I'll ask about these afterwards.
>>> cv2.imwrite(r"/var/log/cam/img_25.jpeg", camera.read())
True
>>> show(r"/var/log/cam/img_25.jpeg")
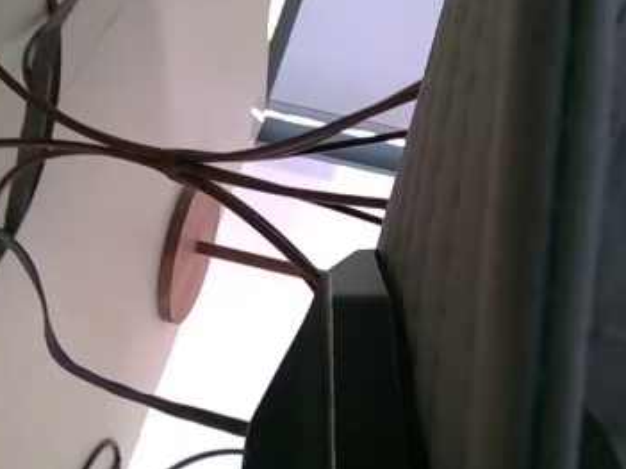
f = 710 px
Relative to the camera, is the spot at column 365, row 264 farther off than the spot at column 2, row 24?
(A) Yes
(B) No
B
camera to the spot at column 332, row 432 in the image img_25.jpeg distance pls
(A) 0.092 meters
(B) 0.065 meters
B
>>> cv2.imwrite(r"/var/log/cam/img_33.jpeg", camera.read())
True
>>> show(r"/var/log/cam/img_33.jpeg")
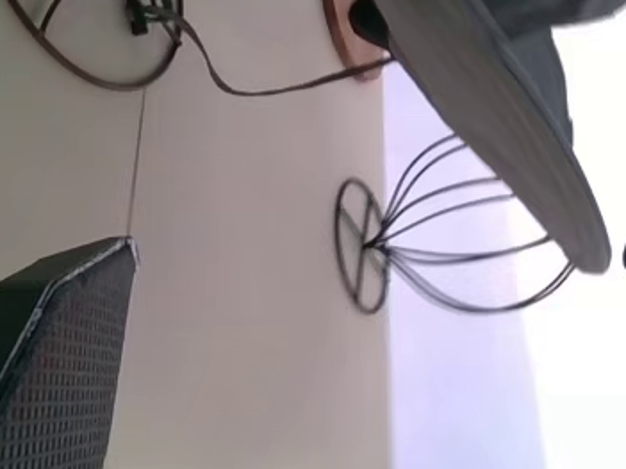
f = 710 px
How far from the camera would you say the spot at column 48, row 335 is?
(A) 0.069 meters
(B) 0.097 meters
A
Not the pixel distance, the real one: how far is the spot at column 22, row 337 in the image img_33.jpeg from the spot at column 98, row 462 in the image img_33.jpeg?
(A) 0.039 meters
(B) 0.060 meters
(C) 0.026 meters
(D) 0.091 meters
C
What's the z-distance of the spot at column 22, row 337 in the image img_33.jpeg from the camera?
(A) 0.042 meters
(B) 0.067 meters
B
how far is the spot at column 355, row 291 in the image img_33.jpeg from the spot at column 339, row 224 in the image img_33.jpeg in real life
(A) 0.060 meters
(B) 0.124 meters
A
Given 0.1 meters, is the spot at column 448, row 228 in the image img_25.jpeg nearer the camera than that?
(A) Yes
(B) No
A
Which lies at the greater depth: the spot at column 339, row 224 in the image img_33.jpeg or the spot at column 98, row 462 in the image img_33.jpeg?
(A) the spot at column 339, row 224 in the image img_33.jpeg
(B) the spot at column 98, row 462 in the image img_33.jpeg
A
